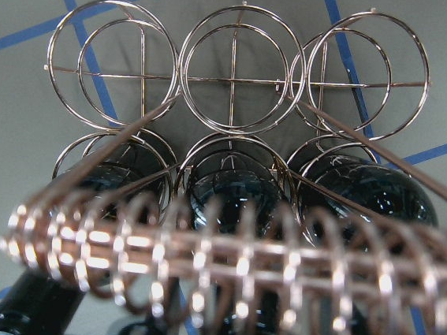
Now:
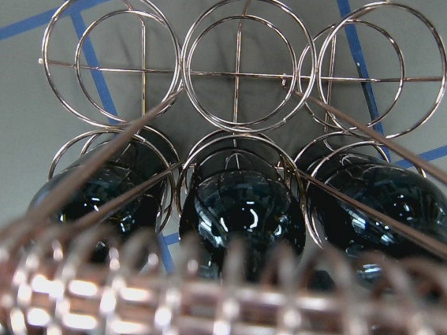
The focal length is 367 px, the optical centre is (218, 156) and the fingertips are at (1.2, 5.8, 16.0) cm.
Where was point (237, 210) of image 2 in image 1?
[231, 206]
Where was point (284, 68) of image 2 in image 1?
[278, 74]
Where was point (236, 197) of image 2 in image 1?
[230, 194]
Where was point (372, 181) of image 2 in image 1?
[358, 179]
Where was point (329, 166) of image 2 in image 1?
[319, 166]
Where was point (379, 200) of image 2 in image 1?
[364, 197]
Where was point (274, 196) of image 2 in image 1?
[266, 194]
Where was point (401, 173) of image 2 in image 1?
[386, 172]
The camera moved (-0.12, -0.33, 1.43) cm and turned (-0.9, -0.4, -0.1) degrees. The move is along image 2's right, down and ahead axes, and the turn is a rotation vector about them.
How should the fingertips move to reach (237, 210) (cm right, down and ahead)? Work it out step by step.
Match in image 1: (231, 206)
Lens distortion: small
Without the rotation = (231, 206) rotated by (0.9, 0.4, 0.1) degrees = (233, 200)
Parallax in y = 200 - 210 = -10 px
Pixels from centre = 200 - 156 = 44 px
Depth = (focal length * move down - pixels from centre * move ahead) / parallax = (367 * (-0.33) - 44 * 1.43) / (-10) = (-121.11 - 62.92) / (-10) = -184.03 / (-10) = 18.4 cm
Right of the camera = (x - centre x) * depth / focal length = (237 - 218) * 18.4 / 367 = 1.0 cm
Down from the camera = (y - centre y) * depth / focal length = (210 - 156) * 18.4 / 367 = 2.7 cm
Offset = (right, down, depth) - fingertips = (1.0, 2.7, 18.4) - (1.2, 5.8, 16.0) = (-0.2, -3.1, 2.4) cm
Between the fingers? no
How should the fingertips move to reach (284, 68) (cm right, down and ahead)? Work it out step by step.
Match in image 1: (278, 74)
Lens distortion: small
Without the rotation = (278, 74) rotated by (0.9, 0.4, 0.1) degrees = (281, 68)
Parallax in x = 281 - 284 = -3 px, too small to triangulate
Depth by eye: about 34.4 cm
Right of the camera = (x - centre x) * depth / focal length = (284 - 218) * 34.4 / 367 = 6.2 cm
Down from the camera = (y - centre y) * depth / focal length = (68 - 156) * 34.4 / 367 = -8.2 cm
Offset = (right, down, depth) - fingertips = (6.2, -8.2, 34.4) - (1.2, 5.8, 16.0) = (5.0, -14.0, 18.4) cm
Between the fingers? no
